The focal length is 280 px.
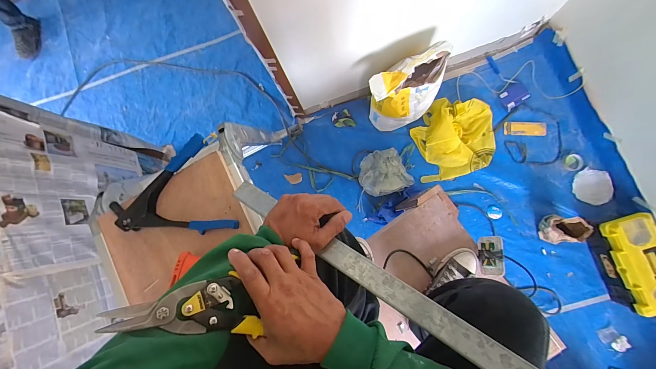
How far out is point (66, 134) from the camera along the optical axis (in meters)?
1.033

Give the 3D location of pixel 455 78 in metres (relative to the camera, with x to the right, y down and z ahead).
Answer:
(0.658, -0.548, 1.460)

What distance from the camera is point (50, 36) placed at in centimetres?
173.2

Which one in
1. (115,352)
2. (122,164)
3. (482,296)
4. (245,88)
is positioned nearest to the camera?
(115,352)

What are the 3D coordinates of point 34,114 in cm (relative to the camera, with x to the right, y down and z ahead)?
(-98.9, -23.6, 95.4)

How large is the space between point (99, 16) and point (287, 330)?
2.285m

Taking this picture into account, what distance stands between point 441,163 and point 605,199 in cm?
73.2

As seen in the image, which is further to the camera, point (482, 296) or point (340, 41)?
point (340, 41)

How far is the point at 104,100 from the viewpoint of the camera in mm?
1683

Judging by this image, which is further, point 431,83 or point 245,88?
point 245,88

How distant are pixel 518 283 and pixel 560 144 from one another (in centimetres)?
69.4

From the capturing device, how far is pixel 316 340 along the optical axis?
32.7cm

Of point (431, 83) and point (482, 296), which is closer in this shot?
point (482, 296)

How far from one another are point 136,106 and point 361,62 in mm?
1348

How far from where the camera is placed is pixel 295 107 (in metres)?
1.433

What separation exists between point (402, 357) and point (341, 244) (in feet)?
0.544

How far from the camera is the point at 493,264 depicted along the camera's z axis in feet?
2.559

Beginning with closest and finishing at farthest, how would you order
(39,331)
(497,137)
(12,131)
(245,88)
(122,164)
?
(39,331) < (12,131) < (122,164) < (497,137) < (245,88)

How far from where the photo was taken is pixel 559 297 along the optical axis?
50.01 inches

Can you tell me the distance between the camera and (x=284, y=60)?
106.1cm

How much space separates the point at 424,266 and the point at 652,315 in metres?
1.006

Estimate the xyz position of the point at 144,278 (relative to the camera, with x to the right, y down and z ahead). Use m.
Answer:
(-0.378, 0.195, 0.584)

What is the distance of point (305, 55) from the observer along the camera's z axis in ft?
3.554
